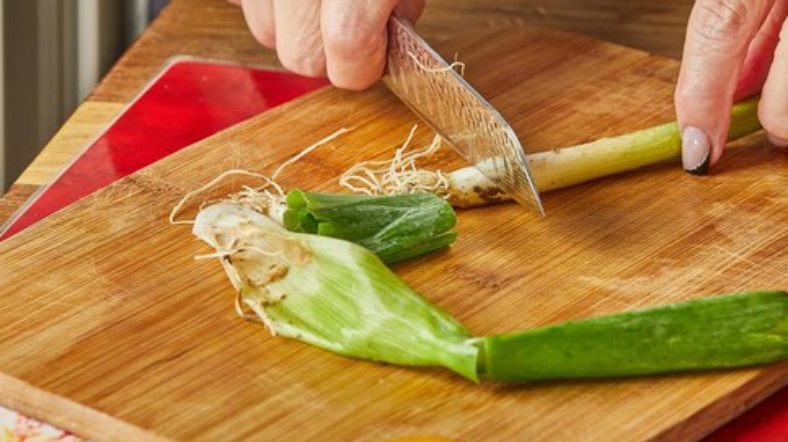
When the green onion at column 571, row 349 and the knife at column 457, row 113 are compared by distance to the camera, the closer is the green onion.
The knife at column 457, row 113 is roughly 2.0 cm across.
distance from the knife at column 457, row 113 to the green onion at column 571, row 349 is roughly 15.9 cm
